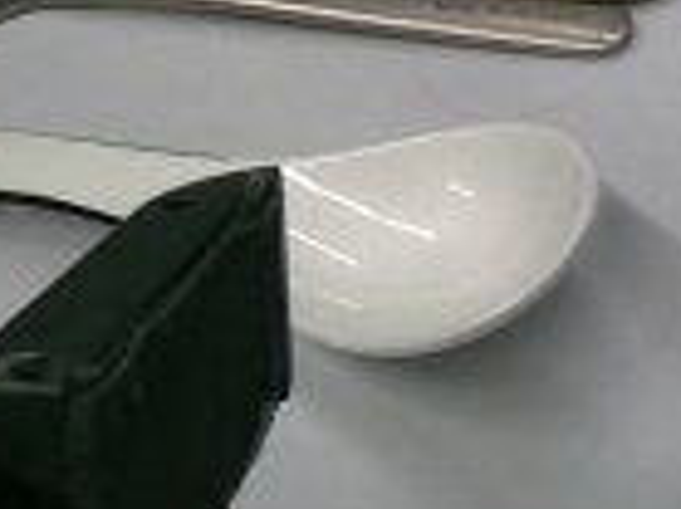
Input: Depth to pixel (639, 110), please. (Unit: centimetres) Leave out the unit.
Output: 17.6
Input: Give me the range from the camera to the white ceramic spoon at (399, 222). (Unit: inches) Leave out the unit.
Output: 6.1
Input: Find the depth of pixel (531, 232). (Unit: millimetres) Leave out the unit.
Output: 140
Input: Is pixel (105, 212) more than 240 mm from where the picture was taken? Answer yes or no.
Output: No.
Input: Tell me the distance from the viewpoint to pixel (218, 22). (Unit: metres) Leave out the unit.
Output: 0.223
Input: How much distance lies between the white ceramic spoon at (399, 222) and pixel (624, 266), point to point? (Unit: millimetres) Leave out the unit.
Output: 35
